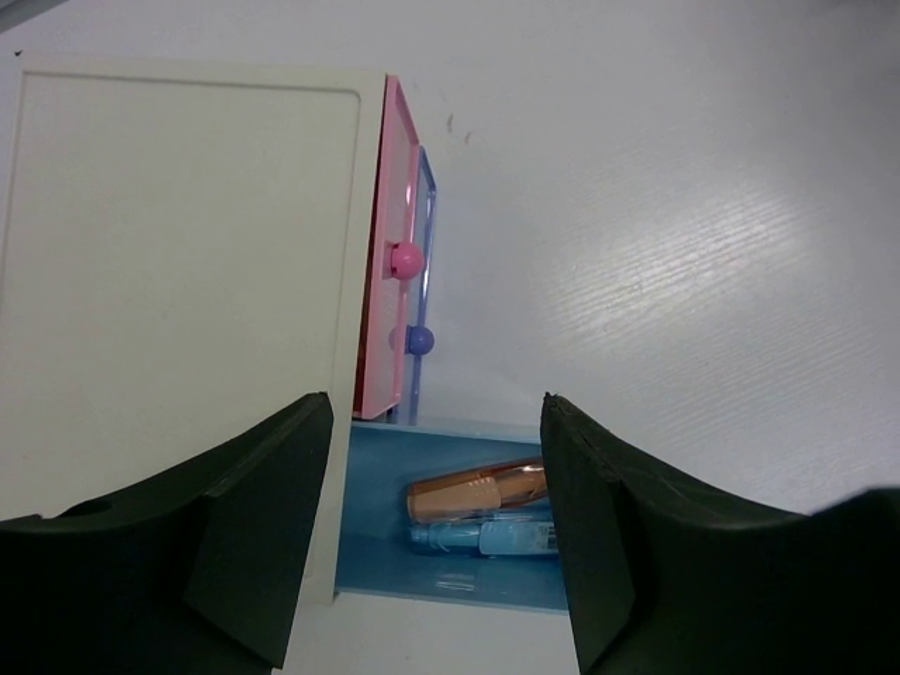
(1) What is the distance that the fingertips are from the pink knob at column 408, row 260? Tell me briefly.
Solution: About 133 millimeters.
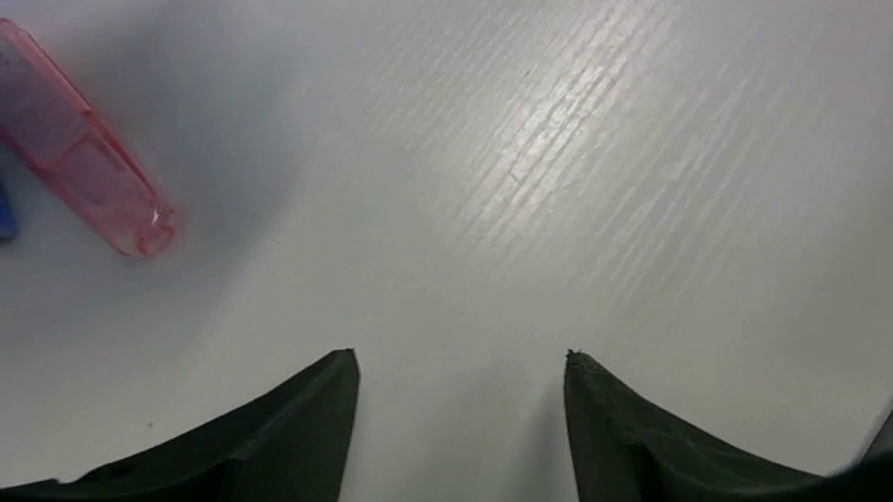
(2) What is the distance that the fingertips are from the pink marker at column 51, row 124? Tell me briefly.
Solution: About 143 millimeters.
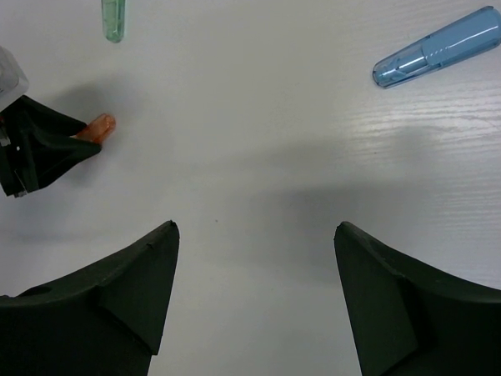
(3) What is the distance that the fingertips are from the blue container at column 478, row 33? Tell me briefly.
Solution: About 200 millimeters.
